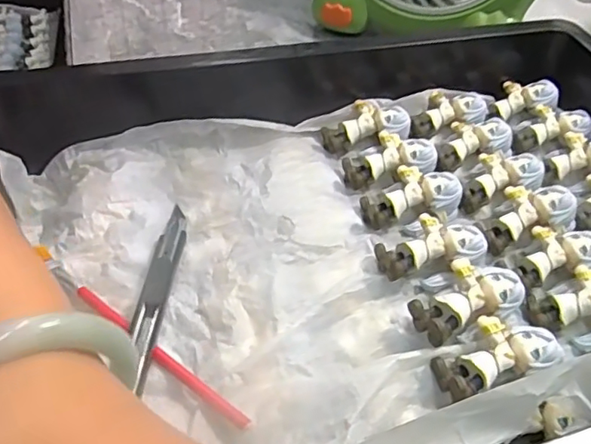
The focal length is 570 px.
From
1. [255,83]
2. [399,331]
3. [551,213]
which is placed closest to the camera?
[399,331]

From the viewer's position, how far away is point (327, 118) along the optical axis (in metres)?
0.409

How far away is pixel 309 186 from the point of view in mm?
369

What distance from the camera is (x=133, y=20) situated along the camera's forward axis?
23.15 inches

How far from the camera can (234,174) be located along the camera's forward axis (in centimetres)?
37.6

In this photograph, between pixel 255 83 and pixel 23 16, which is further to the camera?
pixel 23 16

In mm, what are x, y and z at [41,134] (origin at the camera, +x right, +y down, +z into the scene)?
(-194, -67, 436)

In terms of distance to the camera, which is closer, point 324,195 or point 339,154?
point 324,195

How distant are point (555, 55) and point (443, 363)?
0.281 m

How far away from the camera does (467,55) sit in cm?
47.1

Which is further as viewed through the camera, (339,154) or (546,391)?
(339,154)

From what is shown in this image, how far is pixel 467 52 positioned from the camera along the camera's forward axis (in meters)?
0.471

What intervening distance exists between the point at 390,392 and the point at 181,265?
141 millimetres

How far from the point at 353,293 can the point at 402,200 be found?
71 millimetres

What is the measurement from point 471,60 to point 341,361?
29.6 centimetres

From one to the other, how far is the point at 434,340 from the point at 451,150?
159 millimetres

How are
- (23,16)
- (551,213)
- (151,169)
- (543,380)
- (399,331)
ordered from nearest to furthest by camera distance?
1. (543,380)
2. (399,331)
3. (551,213)
4. (151,169)
5. (23,16)

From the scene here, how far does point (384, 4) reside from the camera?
0.549 m

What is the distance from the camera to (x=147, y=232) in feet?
1.128

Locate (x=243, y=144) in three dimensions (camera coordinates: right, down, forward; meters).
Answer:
(-0.037, -0.055, 0.401)

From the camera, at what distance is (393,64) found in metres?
0.461

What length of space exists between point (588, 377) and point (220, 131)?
270 millimetres

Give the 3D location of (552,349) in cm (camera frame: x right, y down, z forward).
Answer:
(12.7, 6.3, 27.6)
